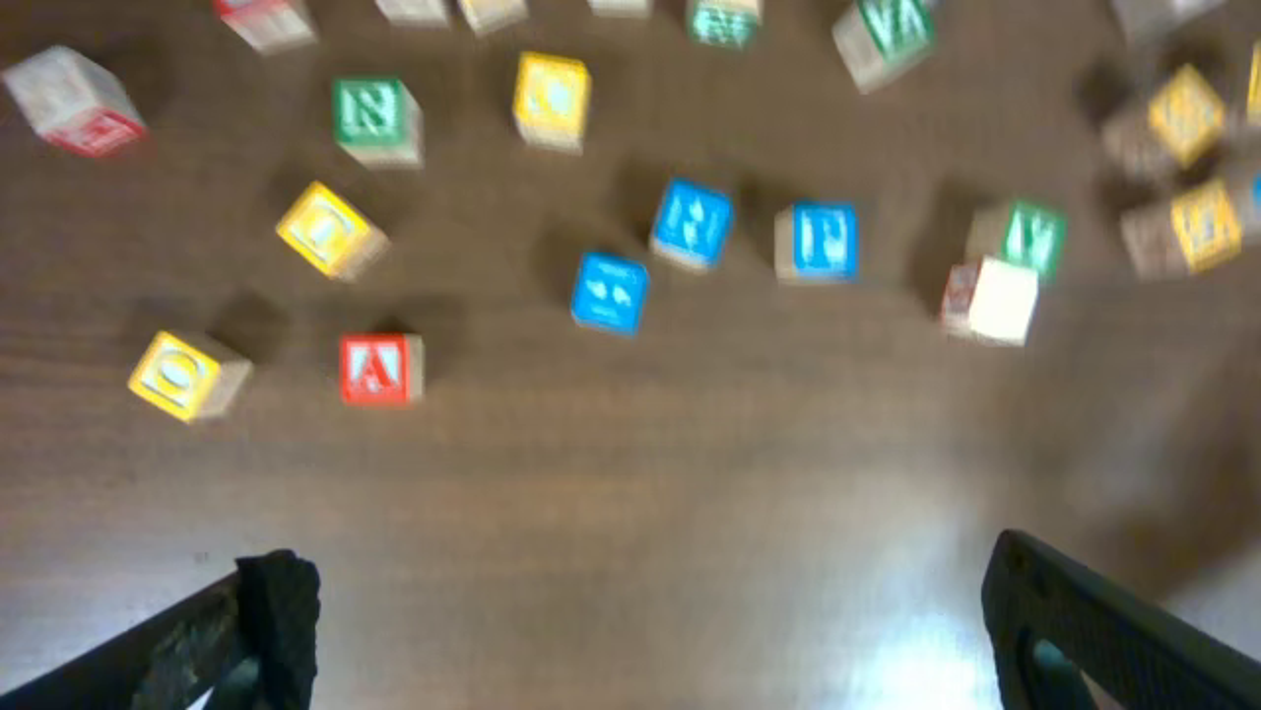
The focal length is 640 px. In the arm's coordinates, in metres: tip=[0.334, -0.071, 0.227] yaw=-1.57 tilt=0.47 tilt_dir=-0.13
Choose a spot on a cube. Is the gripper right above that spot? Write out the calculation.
Cube: at (71, 99)
Spot straight below the gripper: (596, 426)
Gap right in the picture ≈ -0.235 m
Gap up in the picture ≈ 0.146 m
Picture right, in the arm's axes = (cos(yaw), sin(yaw)) = (cos(-1.57), sin(-1.57)) = (0.001, -1.000)
Picture up, in the arm's axes = (-sin(yaw), cos(yaw)) = (1.000, 0.001)
Move = gap right × picture right + gap up × picture up = -0.235 × (0.001, -1.000) + 0.146 × (1.000, 0.001) = (0.146, 0.235) m
Goal = tip + move = (0.334, -0.071) + (0.146, 0.235) = (0.480, 0.164) m
Length of the move = √(0.146² + 0.235²) = 0.277 m
Lined up (within 0.02 m)? 0.277 ≥ 0.02, so no
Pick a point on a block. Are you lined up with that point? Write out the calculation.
Block: at (190, 373)
Spot straight below the gripper: (596, 426)
Gap right in the picture ≈ -0.185 m
Gap up in the picture ≈ 0.025 m
Picture right, in the arm's axes = (cos(yaw), sin(yaw)) = (cos(-1.57), sin(-1.57)) = (0.001, -1.000)
Picture up, in the arm's axes = (-sin(yaw), cos(yaw)) = (1.000, 0.001)
Move = gap right × picture right + gap up × picture up = -0.185 × (0.001, -1.000) + 0.025 × (1.000, 0.001) = (0.025, 0.185) m
Goal = tip + move = (0.334, -0.071) + (0.025, 0.185) = (0.359, 0.114) m
Length of the move = √(0.025² + 0.185²) = 0.187 m
Lined up (within 0.02 m)? 0.187 ≥ 0.02, so no
